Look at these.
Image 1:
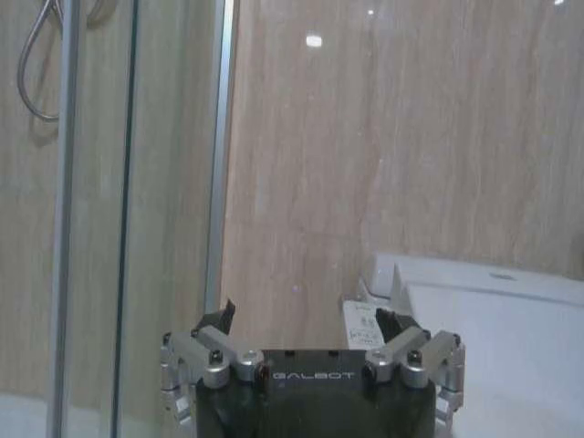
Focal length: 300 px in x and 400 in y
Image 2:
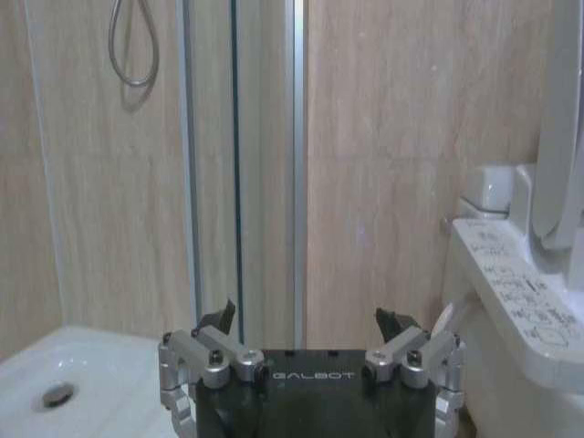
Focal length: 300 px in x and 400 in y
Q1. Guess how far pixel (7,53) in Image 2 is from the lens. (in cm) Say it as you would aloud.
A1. eighty-four centimetres

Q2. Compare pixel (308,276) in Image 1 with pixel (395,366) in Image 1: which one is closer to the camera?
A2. pixel (395,366) in Image 1

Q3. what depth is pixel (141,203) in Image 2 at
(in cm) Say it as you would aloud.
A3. eighty-one centimetres

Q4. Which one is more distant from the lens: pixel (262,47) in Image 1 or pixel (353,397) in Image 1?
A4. pixel (262,47) in Image 1

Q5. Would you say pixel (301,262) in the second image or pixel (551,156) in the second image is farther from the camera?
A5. pixel (301,262) in the second image

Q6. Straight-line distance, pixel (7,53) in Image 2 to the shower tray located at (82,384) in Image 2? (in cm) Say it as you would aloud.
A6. seventy-three centimetres

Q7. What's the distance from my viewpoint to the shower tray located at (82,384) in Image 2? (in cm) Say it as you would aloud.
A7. seventy-seven centimetres

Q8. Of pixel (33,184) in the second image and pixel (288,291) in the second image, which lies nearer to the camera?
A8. pixel (288,291) in the second image

